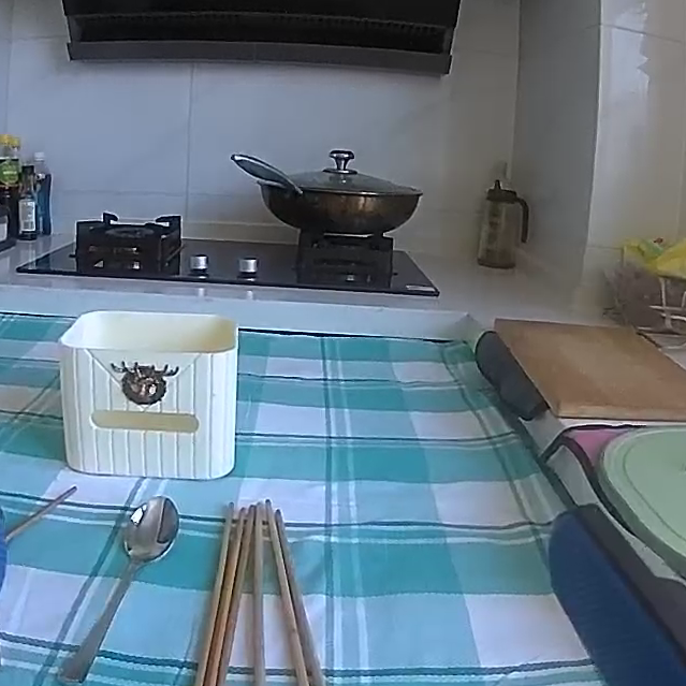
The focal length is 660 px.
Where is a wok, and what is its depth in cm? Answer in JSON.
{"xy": [336, 200], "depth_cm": 115.7}
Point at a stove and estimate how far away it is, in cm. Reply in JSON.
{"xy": [110, 248], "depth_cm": 126.0}
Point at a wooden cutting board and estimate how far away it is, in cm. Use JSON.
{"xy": [593, 374], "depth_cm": 67.2}
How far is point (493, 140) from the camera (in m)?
1.494
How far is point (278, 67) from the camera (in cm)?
148.5
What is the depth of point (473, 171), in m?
1.515
